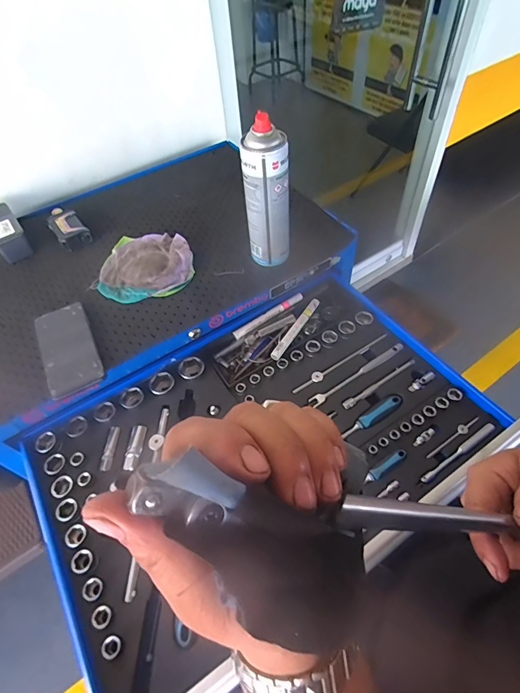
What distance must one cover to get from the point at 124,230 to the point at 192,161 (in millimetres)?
250

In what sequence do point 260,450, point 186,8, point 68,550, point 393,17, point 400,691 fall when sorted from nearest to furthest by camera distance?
point 260,450 < point 400,691 < point 68,550 < point 186,8 < point 393,17

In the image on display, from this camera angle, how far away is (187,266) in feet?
2.064

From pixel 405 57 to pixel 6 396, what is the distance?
277.5 cm

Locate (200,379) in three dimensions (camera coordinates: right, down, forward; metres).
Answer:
(-0.095, 0.052, 0.606)

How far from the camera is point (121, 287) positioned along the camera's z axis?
2.019ft

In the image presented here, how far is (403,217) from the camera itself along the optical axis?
1736 millimetres

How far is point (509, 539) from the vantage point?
274mm

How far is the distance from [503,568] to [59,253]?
75.3 cm

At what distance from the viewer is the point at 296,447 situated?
156 millimetres

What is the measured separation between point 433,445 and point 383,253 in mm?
1500

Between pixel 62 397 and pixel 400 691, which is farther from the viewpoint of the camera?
pixel 62 397

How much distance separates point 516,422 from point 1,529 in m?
1.219

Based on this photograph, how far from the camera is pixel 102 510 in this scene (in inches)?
5.14

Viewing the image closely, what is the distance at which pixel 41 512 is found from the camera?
0.493 metres

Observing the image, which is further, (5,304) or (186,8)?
(186,8)

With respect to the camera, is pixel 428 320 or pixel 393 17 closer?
pixel 428 320

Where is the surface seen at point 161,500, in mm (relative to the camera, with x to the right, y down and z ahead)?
(-35, 54, 135)

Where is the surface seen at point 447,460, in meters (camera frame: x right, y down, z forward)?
(0.250, 0.152, 0.509)

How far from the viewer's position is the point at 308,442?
0.165 m

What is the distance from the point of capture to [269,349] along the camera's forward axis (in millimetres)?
631

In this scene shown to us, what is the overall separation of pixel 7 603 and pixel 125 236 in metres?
1.250

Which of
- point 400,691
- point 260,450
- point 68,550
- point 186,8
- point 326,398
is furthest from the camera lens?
point 186,8
